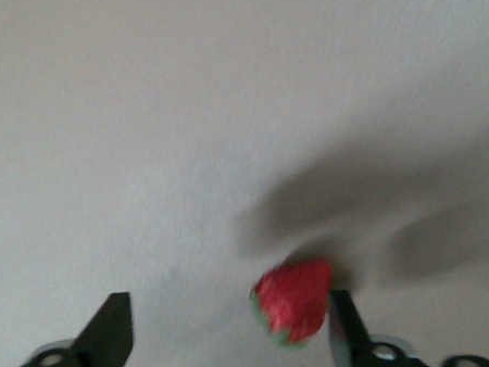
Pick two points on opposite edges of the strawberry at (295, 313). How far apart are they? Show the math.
Actual size ≈ 3.1 cm
Edge pixels: (287, 264), (301, 343)
Size in pixels = √((301 − 287)² + (343 − 264)²) = 80 px
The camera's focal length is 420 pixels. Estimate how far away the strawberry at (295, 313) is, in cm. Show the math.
Distance = focal length × actual size ÷ size in pixels = 420 × 3.1 ÷ 80 = 16.3 cm
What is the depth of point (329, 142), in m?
0.170
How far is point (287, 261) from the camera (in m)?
0.184
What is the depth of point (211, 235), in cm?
19.5
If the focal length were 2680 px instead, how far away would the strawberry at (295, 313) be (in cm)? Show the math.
Distance = focal length × actual size ÷ size in pixels = 2680 × 3.1 ÷ 80 = 103.8 cm
